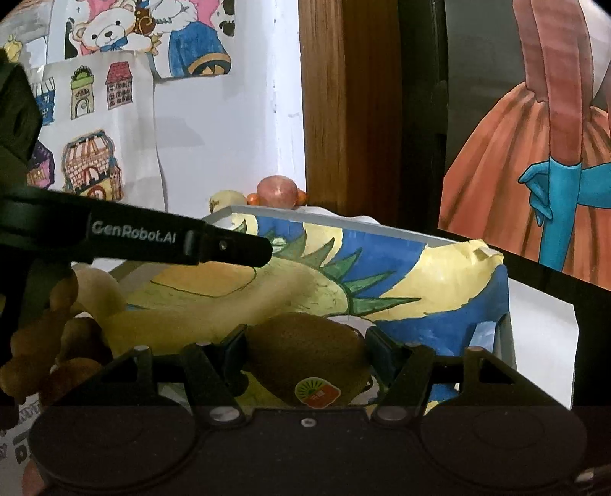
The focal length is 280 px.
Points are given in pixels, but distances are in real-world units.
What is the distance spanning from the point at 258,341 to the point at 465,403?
0.08 m

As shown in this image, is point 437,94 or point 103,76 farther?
point 437,94

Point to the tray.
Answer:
[344,221]

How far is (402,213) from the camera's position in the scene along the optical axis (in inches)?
24.54

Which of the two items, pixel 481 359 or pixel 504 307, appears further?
pixel 504 307

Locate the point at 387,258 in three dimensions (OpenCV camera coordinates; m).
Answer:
(0.086, -0.005, 0.304)

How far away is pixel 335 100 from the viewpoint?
37.1 centimetres

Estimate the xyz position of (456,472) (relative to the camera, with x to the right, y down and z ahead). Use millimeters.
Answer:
(26, 37, 35)

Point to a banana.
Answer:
(183,317)

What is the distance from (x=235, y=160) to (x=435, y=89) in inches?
15.87

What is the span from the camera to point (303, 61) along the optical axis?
366 mm

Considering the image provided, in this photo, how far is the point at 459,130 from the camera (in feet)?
1.49

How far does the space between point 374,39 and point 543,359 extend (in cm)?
50.7

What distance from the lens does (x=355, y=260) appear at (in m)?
0.31

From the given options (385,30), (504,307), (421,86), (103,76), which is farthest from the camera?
(421,86)

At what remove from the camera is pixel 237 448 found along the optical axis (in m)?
0.04

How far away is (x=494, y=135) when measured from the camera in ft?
1.35

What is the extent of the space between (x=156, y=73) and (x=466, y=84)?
0.52 metres

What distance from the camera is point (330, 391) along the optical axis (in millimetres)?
106
